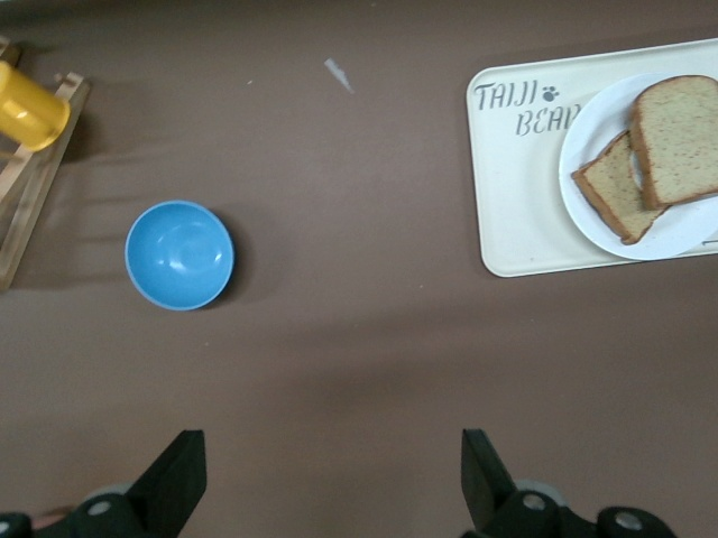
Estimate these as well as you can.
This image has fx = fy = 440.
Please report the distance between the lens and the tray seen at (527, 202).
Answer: About 56.0 cm.
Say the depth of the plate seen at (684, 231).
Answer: Roughly 53.7 cm.
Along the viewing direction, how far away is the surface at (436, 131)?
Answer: Roughly 55.6 cm from the viewpoint.
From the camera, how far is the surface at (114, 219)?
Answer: 58.0 cm, roughly.
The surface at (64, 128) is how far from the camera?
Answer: Somewhere near 55.3 cm.
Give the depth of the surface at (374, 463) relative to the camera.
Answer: It's roughly 59.6 cm from the lens.
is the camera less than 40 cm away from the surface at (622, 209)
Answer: No
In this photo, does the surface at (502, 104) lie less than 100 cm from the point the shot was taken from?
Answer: Yes
